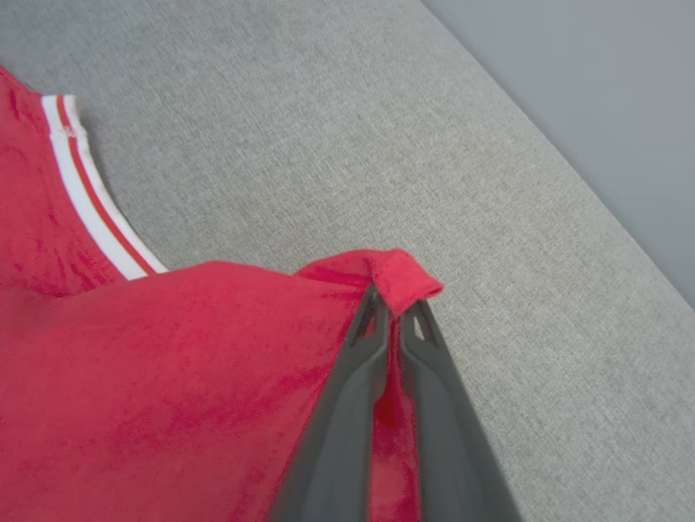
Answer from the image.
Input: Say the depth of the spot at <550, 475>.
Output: 0.163 meters
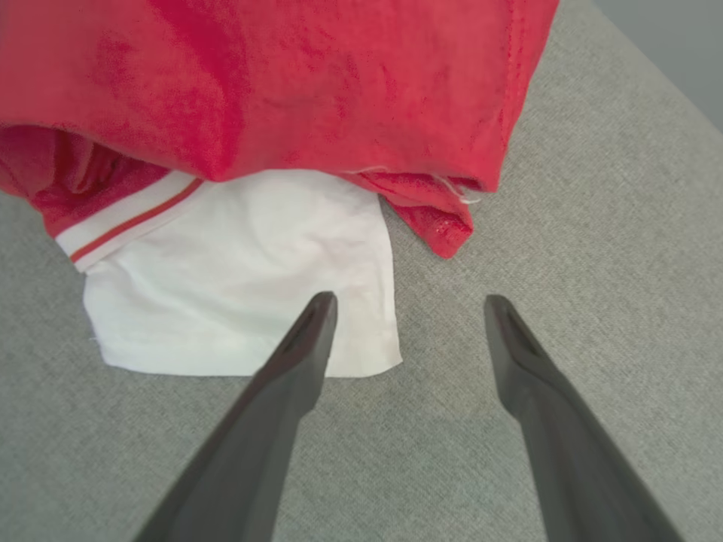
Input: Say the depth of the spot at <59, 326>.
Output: 0.175 meters
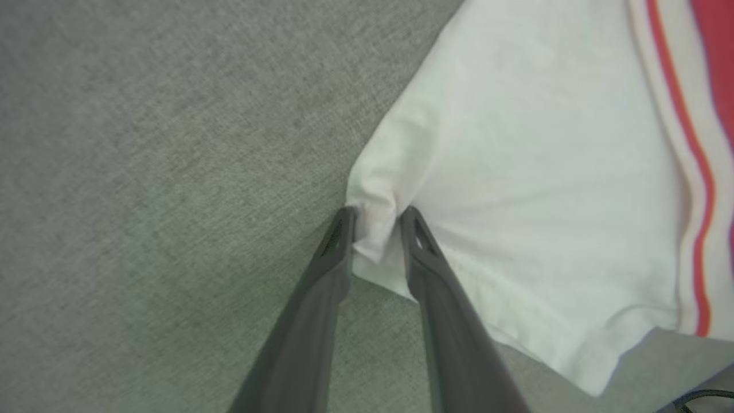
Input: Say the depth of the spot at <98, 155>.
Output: 0.079 meters
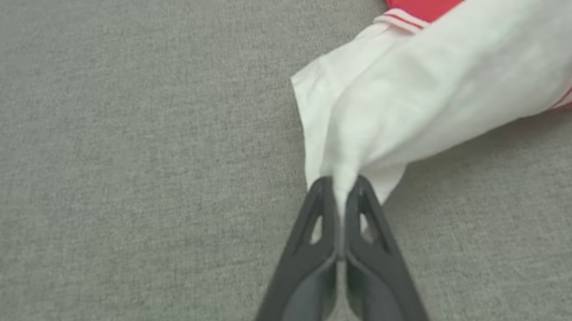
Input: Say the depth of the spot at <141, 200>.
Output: 0.178 meters
